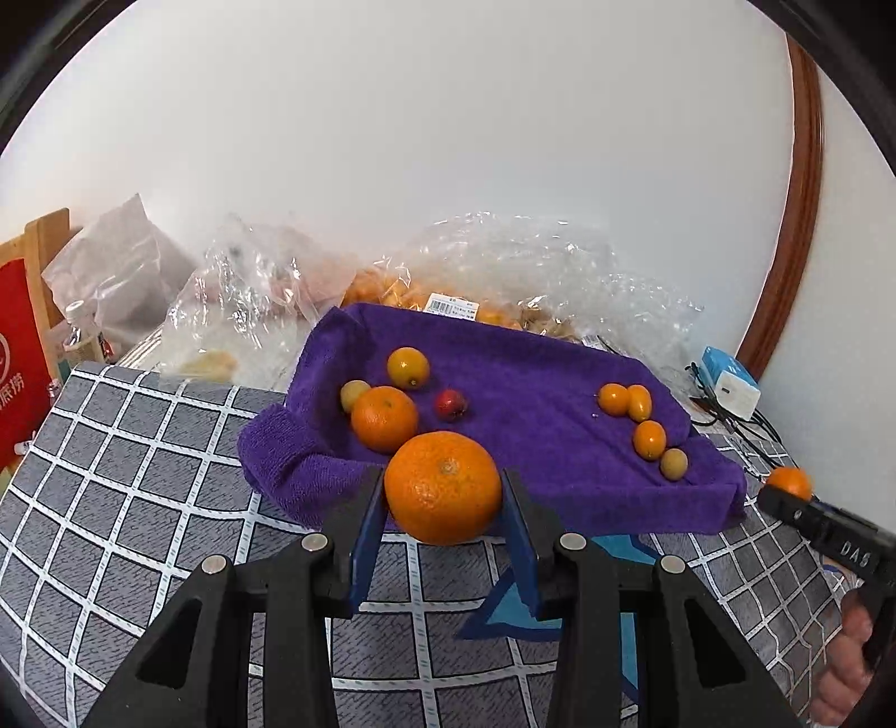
How far is the small yellow fruit seen at (356, 387) from me, looking through this camera (inches)? No need to be exact. Answer in JSON.
=> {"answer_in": 9}
Can the hand, opened 0.7 inches, get around the round orange fruit seen at (443, 481)? Answer in JSON.
=> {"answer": false}
What is the distance between the camera and the purple towel (inches)? No need to be exact. Answer in JSON.
=> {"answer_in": 12}
Calculate the distance from the round orange fruit seen at (443, 481) to the red fruit seen at (449, 402). In inches, please. No need to be exact. Answer in JSON.
=> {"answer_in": 6}
What's the range from the camera to the red fruit seen at (449, 402) (inches)? No need to be exact. Answer in JSON.
=> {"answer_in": 9}
